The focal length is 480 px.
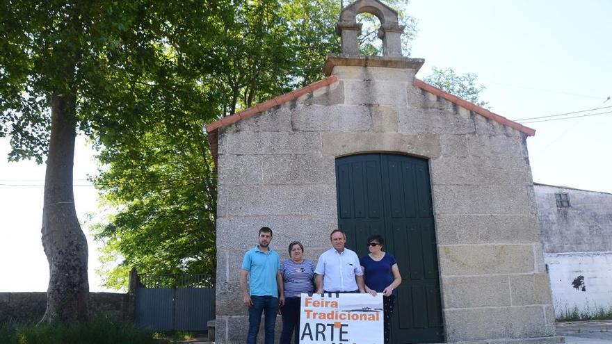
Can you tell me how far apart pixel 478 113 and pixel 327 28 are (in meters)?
11.9

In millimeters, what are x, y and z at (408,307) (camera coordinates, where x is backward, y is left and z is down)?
(-7328, -1576, 2083)

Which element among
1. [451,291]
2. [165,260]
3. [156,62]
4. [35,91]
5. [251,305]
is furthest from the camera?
[165,260]

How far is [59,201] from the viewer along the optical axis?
34.4ft

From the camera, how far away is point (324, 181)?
24.6 feet

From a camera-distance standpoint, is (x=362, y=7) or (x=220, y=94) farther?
(x=220, y=94)

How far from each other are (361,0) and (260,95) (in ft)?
30.7

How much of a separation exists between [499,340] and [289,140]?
4404 millimetres

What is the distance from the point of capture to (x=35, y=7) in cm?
966

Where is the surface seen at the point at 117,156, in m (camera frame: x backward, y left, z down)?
(-14.52, 5.75, -0.47)

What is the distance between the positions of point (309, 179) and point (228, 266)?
1.80m

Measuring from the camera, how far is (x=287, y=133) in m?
7.62

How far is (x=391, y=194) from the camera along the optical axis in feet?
25.2

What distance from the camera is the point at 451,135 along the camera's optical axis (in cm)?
800

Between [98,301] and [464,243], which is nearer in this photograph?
[464,243]

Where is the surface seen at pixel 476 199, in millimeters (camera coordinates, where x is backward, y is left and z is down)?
(-7746, -2772, 452)

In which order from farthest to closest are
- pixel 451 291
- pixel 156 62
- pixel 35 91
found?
pixel 156 62 → pixel 35 91 → pixel 451 291

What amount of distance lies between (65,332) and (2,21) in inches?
238

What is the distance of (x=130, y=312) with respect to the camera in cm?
1445

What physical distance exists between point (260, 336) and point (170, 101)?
8073 mm

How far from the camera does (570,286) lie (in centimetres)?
2044

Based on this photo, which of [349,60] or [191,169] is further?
[191,169]

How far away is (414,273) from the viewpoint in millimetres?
7449
